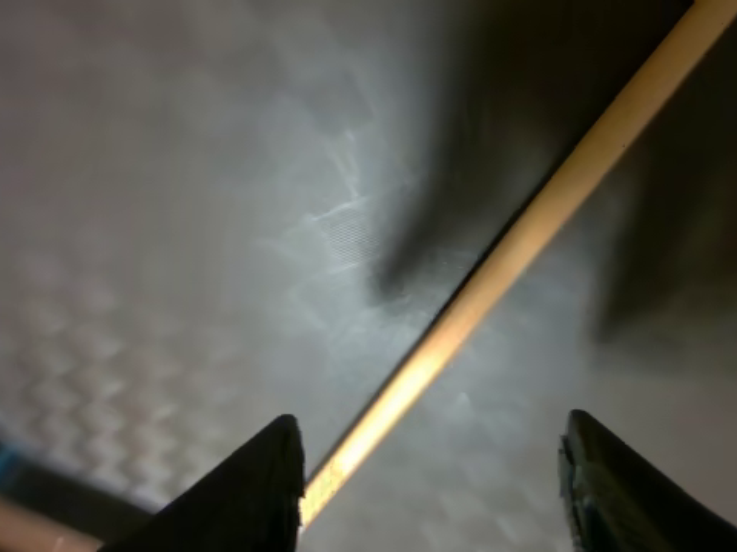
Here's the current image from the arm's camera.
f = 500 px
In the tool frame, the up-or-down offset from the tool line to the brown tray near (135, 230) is 3.0 cm up.
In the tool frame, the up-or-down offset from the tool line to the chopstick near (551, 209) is 4.2 cm up.
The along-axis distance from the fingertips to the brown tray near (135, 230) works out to 4.2 cm.
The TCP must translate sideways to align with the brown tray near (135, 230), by 7.0 cm to the left.
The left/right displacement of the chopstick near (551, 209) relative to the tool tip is 2.5 cm to the right.
